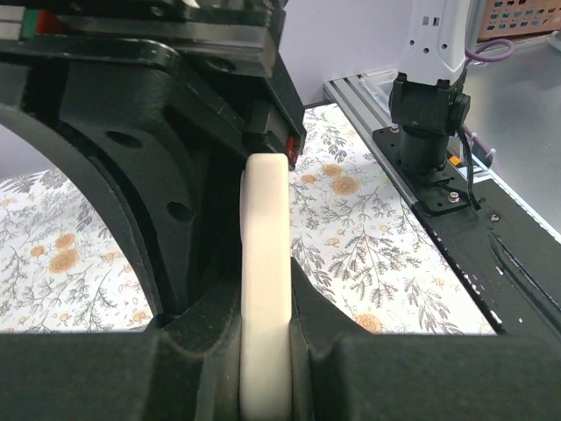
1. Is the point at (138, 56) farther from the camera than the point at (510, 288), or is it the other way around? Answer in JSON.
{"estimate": "point at (510, 288)"}
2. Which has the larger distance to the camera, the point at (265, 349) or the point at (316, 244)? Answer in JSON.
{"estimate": "point at (316, 244)"}
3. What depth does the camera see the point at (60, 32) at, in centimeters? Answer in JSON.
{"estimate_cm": 8.3}
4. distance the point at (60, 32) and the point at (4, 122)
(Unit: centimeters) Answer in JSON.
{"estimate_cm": 2.7}
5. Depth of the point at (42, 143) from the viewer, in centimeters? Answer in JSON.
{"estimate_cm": 9.7}
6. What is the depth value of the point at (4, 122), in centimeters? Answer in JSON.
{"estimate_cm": 9.0}
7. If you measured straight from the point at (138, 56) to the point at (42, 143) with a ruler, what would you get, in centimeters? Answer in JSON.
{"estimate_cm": 4.5}
